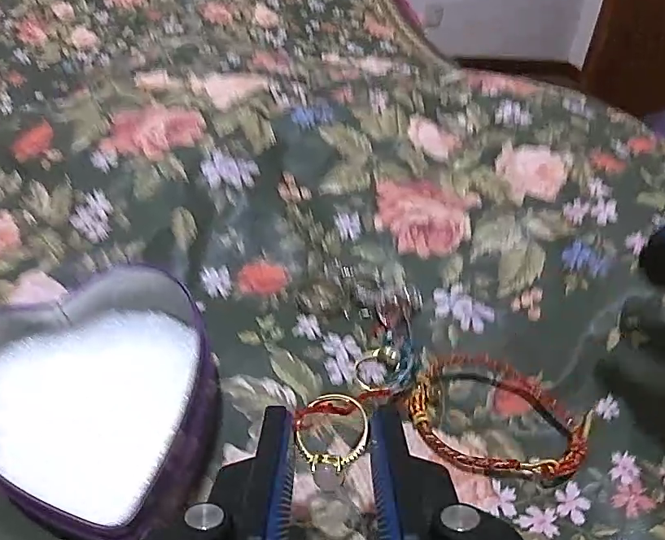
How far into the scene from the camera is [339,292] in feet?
0.75

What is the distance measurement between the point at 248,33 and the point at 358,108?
1.331 feet

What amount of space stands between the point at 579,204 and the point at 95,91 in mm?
305

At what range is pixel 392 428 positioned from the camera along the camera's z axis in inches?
4.24

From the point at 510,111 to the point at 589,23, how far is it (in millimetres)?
2190

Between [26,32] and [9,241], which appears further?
[26,32]

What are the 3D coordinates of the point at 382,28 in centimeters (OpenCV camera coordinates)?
(7.9, -38.9, 73.5)

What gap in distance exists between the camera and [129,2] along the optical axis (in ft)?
2.02

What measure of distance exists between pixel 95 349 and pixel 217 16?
1.939ft

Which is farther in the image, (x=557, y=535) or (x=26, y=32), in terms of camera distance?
(x=26, y=32)

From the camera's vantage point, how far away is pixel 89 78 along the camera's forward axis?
0.50 meters

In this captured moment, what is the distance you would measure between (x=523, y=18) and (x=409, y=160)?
6.677 ft

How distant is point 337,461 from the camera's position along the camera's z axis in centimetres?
16.7

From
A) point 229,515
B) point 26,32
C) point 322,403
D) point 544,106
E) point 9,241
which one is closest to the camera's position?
point 229,515

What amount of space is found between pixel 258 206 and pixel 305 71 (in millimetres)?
261

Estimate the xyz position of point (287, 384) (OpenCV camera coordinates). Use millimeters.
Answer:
(-17, 44, 188)

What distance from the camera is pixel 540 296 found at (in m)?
0.21

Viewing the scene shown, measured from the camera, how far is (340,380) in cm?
19.4

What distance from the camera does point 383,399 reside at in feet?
0.62

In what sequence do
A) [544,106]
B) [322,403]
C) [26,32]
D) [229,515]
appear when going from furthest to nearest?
[26,32]
[544,106]
[322,403]
[229,515]

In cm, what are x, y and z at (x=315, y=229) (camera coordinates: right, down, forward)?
(-0.9, -2.0, 25.0)

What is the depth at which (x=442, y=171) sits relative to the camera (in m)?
0.28
